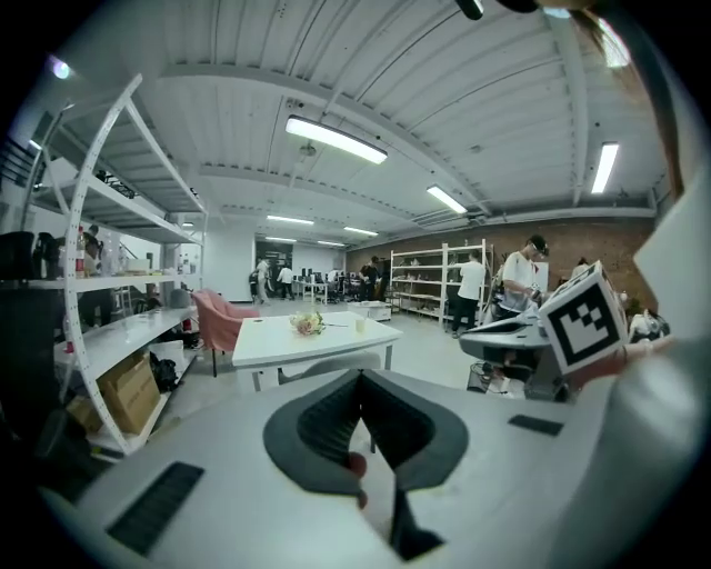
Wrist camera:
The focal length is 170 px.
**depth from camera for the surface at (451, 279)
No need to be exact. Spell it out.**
Four hundred sixteen centimetres.

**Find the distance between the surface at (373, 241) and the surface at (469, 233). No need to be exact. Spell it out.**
Three hundred seventeen centimetres.

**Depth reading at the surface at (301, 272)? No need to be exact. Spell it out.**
Five hundred forty-six centimetres.

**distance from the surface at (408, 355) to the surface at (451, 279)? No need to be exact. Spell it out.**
Two hundred eighty-three centimetres.

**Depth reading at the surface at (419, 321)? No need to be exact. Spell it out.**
Four hundred eighteen centimetres.

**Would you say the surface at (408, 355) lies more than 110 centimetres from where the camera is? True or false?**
True.

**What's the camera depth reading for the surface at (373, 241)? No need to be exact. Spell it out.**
Five hundred ninety-six centimetres.

